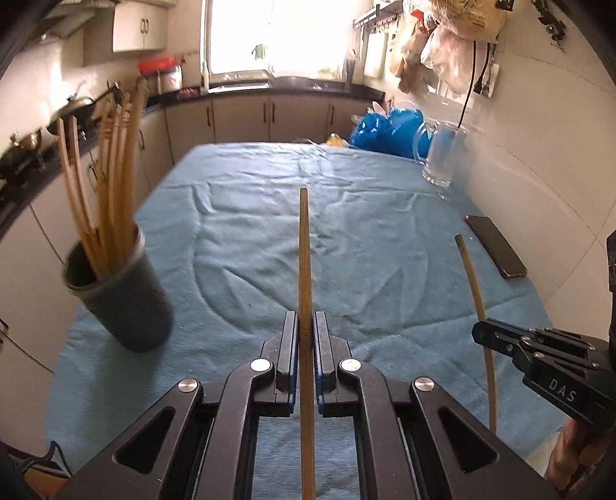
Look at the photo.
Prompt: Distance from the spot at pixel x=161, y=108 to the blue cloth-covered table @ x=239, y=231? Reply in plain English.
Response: Measured in 3D, the distance from the blue cloth-covered table @ x=239, y=231 to the spot at pixel x=161, y=108 is 149.1 cm.

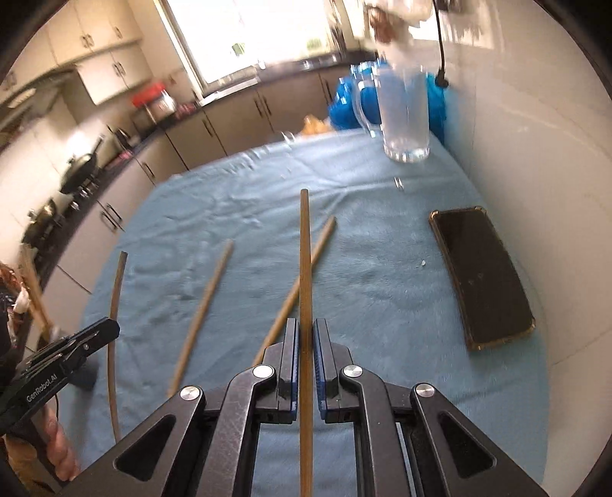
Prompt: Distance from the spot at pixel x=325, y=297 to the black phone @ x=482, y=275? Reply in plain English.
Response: Measured in 3D, the distance from the black phone @ x=482, y=275 to the spot at pixel x=325, y=297 is 16.1 cm.

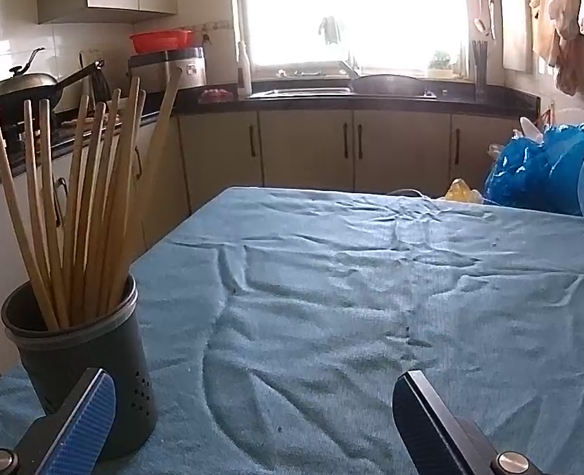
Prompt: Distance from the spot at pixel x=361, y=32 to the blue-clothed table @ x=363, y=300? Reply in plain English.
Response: Measured in 3D, the distance from the blue-clothed table @ x=363, y=300 to the spot at pixel x=361, y=32 is 191.8 cm.

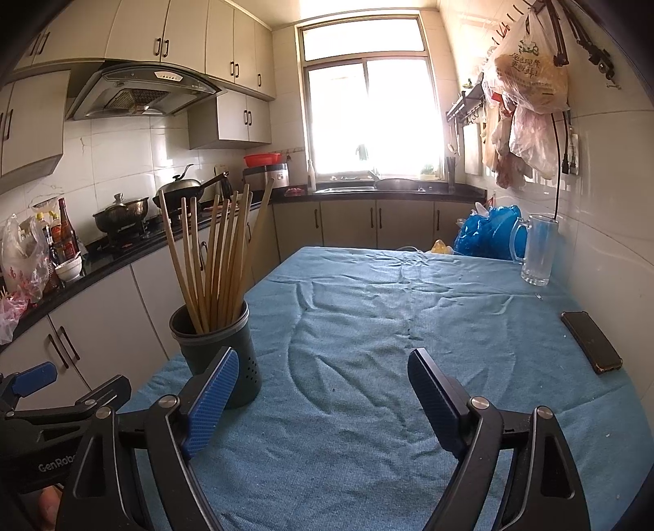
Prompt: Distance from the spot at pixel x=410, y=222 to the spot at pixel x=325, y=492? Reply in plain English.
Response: Measured in 3D, the distance from the spot at pixel x=325, y=492 to the spot at pixel x=410, y=222 is 152.8 cm.

